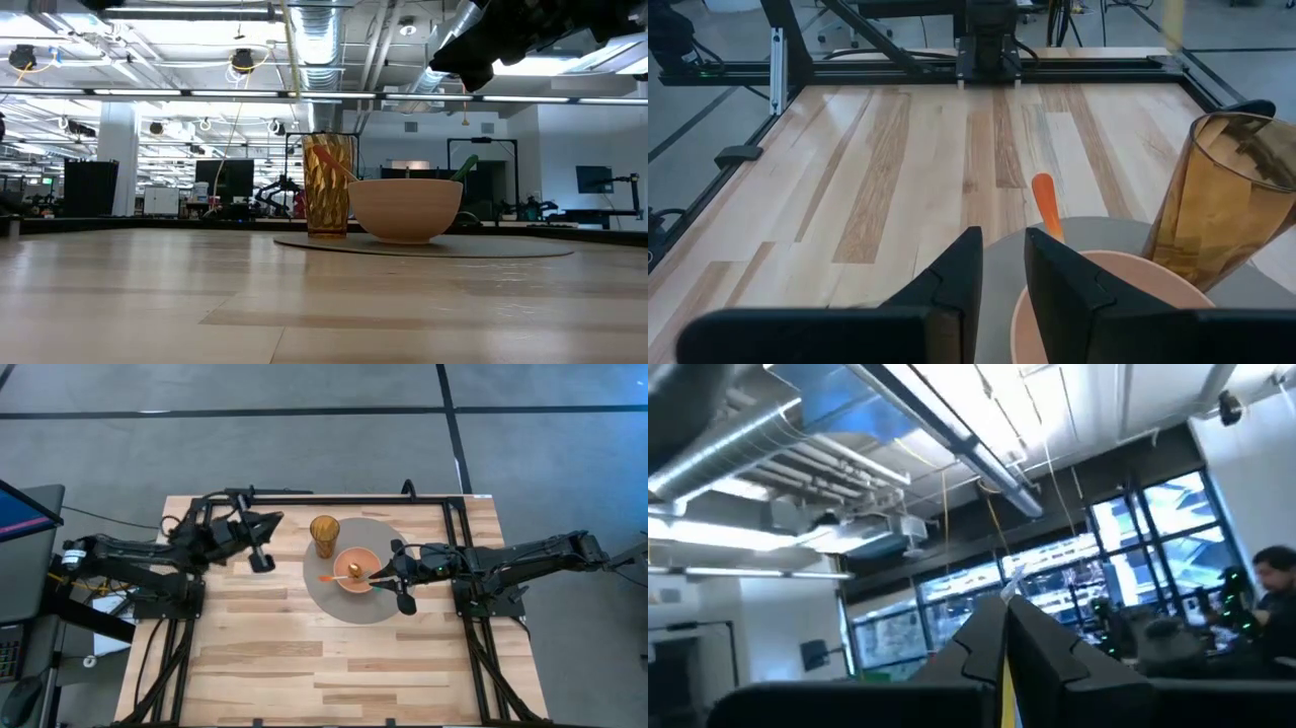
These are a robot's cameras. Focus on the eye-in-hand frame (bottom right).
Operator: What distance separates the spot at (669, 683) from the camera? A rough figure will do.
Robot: 3.0 m or so.
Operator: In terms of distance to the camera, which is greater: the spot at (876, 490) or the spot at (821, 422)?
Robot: That's the spot at (876, 490).
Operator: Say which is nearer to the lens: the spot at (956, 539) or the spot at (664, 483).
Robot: Pretty sure it's the spot at (664, 483).
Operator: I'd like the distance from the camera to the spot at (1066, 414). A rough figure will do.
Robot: Roughly 3.3 m from the viewpoint.
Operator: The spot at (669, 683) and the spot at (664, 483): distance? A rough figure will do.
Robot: Around 1.8 m, point to point.
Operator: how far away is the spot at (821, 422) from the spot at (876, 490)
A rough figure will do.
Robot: Roughly 1.9 m in a straight line.
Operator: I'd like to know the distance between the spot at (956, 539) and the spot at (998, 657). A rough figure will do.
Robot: It comes to 4.6 m.
